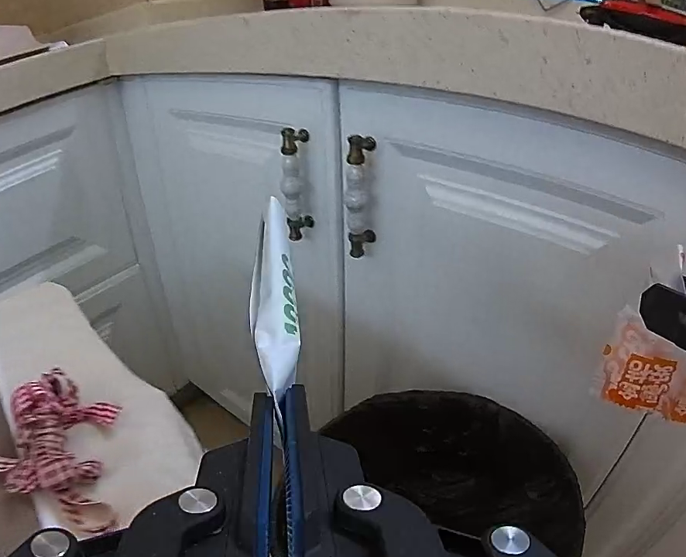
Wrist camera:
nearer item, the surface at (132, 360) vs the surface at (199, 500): the surface at (199, 500)
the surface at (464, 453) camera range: 47.6 centimetres
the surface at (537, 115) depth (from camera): 31.1 centimetres
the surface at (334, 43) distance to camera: 35.5 centimetres
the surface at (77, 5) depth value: 78.6 centimetres
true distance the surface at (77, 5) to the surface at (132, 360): 77.7 centimetres
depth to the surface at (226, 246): 63.3 centimetres
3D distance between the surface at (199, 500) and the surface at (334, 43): 36.4 centimetres
